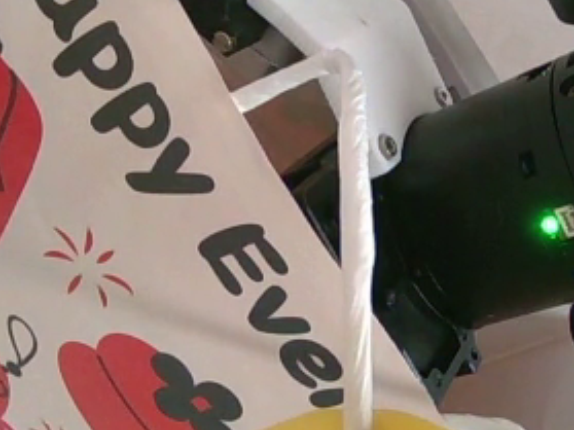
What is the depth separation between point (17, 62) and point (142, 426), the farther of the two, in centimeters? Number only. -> 4.4
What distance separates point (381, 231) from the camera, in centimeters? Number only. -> 18.8
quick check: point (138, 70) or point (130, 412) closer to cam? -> point (138, 70)
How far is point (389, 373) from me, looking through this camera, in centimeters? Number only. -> 15.9
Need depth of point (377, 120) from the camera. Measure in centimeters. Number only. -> 18.7
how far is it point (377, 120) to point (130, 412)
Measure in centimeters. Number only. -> 9.8
